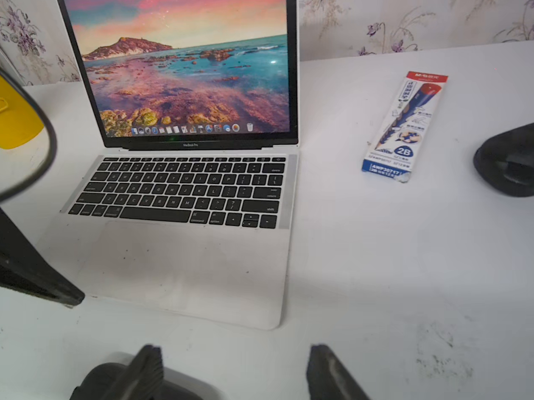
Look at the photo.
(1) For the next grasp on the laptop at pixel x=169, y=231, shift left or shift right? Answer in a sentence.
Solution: It's left for the laptop at pixel x=169, y=231.
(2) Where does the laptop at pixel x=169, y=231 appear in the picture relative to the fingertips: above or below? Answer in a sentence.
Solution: In the picture, the laptop at pixel x=169, y=231 is above the fingertips.
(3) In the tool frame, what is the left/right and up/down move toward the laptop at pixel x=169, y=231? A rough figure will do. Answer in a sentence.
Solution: Go 69 millimeters left and 86 millimeters down.
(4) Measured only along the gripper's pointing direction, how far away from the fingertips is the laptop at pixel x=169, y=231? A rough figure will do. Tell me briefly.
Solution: Around 205 millimeters forward.
